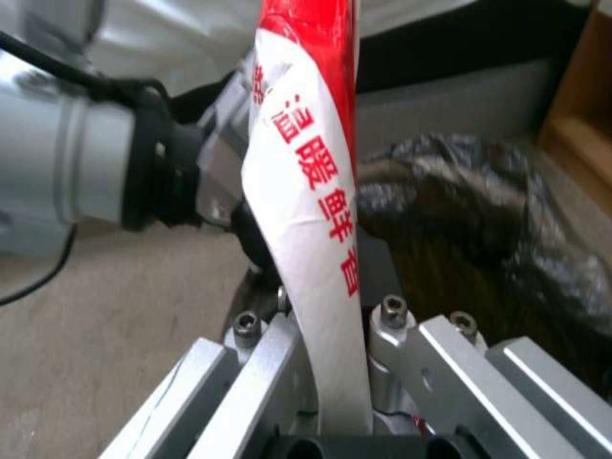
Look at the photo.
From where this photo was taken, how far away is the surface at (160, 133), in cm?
Maybe 22.8 cm.
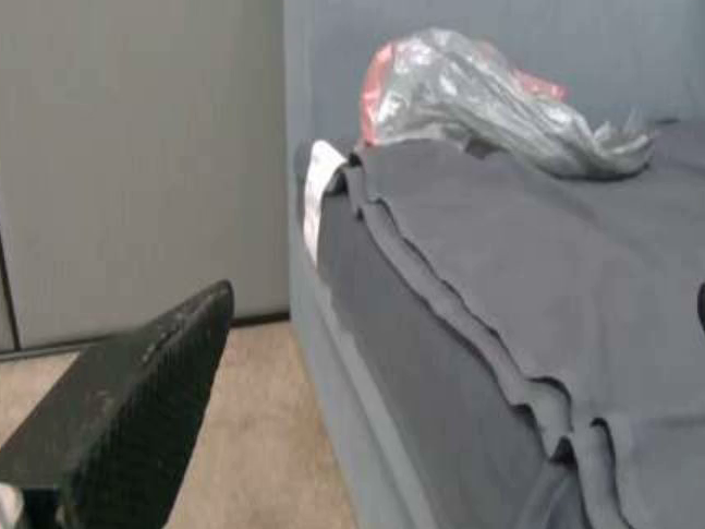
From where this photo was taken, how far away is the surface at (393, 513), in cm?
Maybe 44.3 cm.
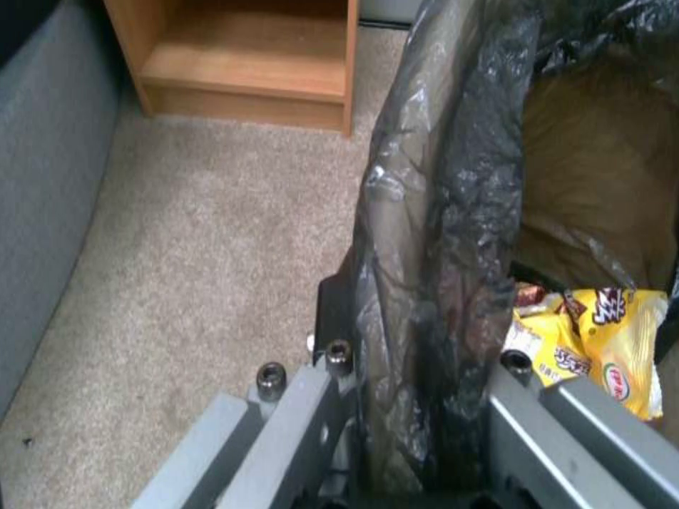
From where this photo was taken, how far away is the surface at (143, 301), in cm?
Maybe 53.6 cm.
